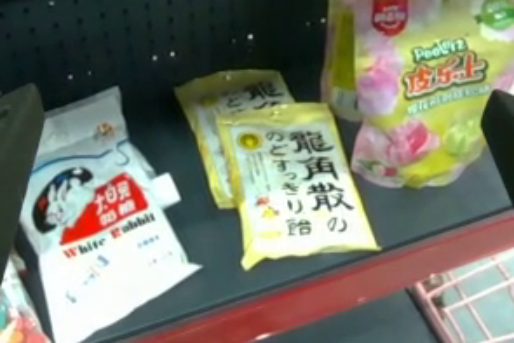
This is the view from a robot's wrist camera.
Determine whether the yellow bag @ (304, 187) is narrower than 80 mm. (yes/no)
No
Next, the distance between the white bag @ (94, 237) and the pink-green pouch. Reply in plain English.
Somewhere around 333 mm.
